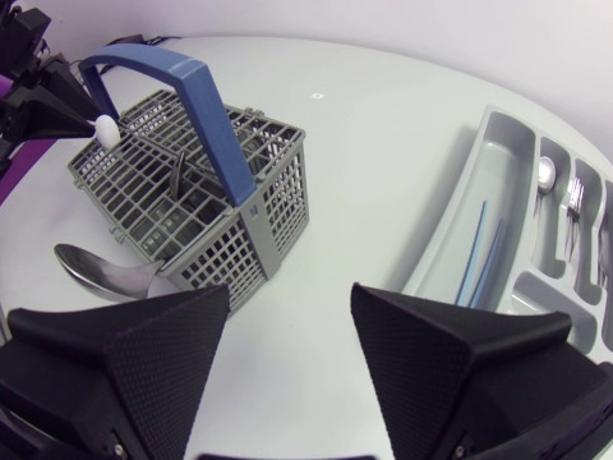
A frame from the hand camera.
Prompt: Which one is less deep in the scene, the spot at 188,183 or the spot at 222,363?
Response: the spot at 188,183

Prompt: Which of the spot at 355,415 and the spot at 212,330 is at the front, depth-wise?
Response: the spot at 212,330

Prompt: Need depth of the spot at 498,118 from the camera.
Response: 32.6 cm

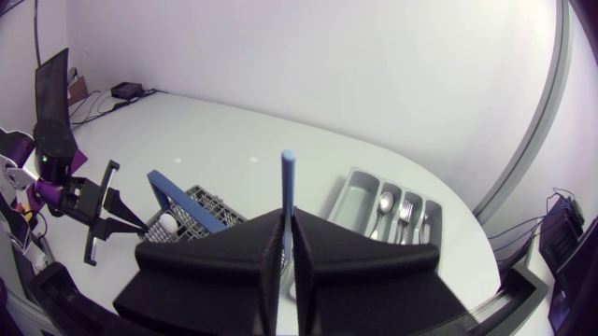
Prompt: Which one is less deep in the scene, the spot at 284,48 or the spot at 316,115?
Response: the spot at 284,48

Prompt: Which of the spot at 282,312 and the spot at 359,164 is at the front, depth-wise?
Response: the spot at 282,312

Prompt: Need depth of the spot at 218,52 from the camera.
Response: 74.5 cm

